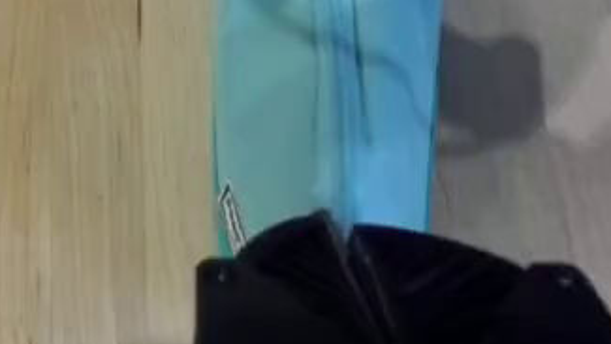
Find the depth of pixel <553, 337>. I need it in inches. approx. 5.0 in
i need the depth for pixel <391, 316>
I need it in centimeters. approx. 13.4 cm
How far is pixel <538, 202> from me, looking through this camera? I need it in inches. approx. 12.5 in
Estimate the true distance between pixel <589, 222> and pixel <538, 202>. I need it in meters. approx. 0.021 m
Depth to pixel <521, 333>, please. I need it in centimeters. approx. 12.9 cm
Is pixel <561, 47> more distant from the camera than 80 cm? no
